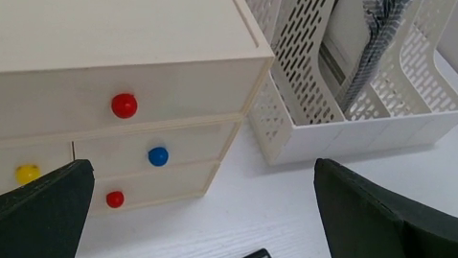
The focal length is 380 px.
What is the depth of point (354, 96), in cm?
53.5
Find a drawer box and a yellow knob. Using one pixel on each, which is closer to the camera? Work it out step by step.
Drawer box: pixel (118, 154), depth ≈ 33.7 cm
Yellow knob: pixel (26, 173), depth ≈ 30.7 cm
Compare the depths: 30.7 < 33.7
Answer: yellow knob
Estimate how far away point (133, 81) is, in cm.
26.4
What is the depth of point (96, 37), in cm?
25.7
